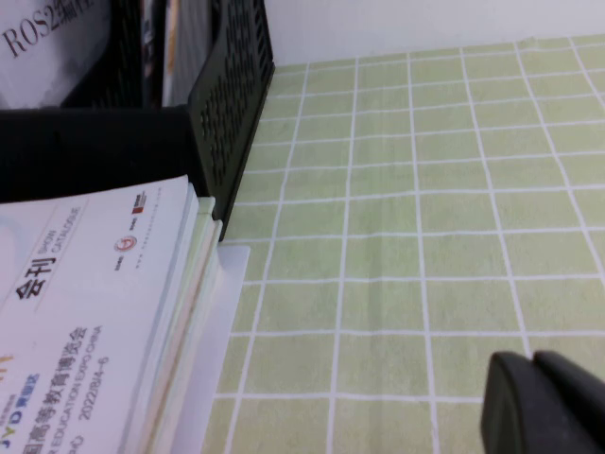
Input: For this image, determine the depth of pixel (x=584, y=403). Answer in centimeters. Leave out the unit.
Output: 9.1
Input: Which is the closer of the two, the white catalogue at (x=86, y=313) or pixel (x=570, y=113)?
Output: white catalogue at (x=86, y=313)
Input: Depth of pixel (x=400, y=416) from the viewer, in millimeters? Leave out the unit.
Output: 287
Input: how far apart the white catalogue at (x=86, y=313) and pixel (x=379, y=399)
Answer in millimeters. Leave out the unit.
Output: 151
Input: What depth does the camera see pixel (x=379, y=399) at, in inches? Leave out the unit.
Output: 11.6
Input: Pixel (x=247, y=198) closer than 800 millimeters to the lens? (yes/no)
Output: Yes
